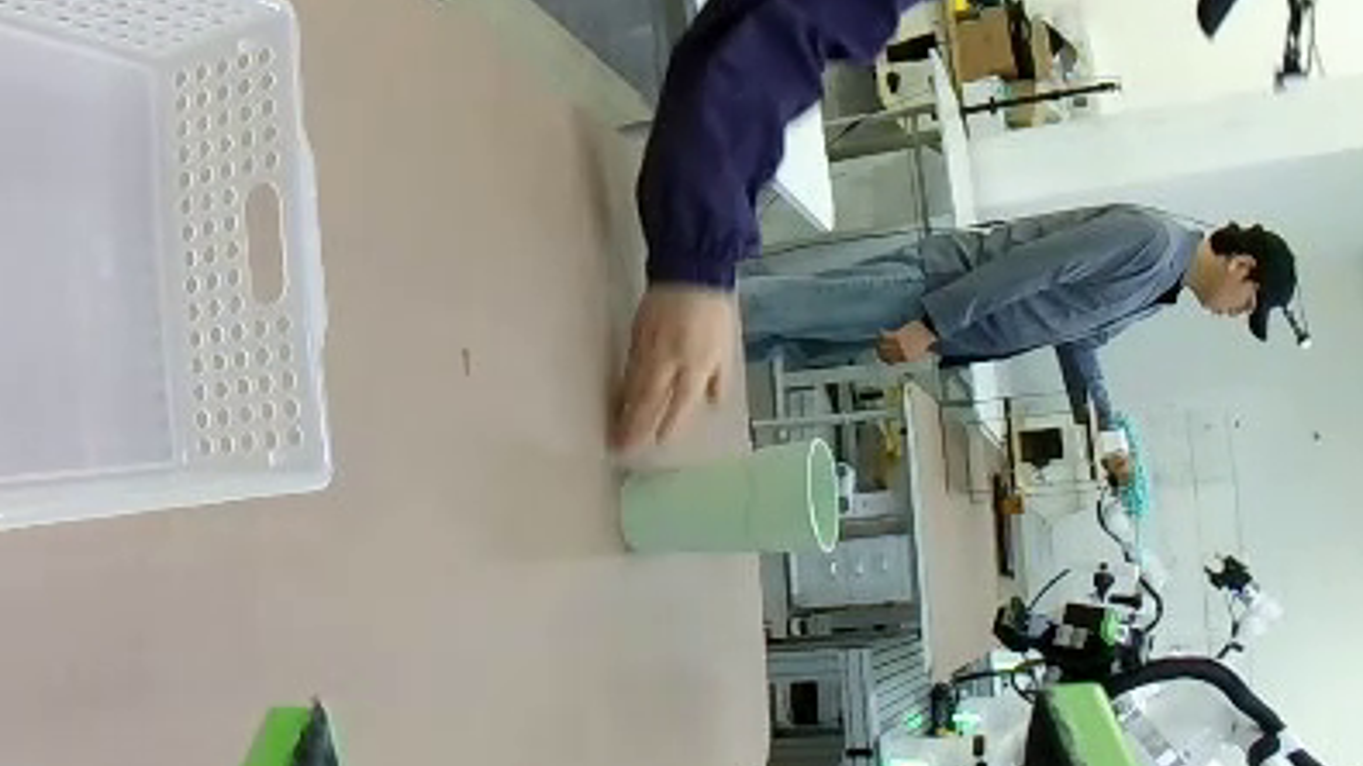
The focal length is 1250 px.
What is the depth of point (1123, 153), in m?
4.348
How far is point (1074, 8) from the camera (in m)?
4.399
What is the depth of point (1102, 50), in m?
4.366
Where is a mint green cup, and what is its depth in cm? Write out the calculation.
Location: (764, 502)
Opposite edges: (622, 495), (836, 495)
Size in pixels = 836 - 622 = 214 px
True size: about 16.1 cm
Distance = focal length * true size / size in pixels = 1250 * 16.1 / 214 = 94.0 cm
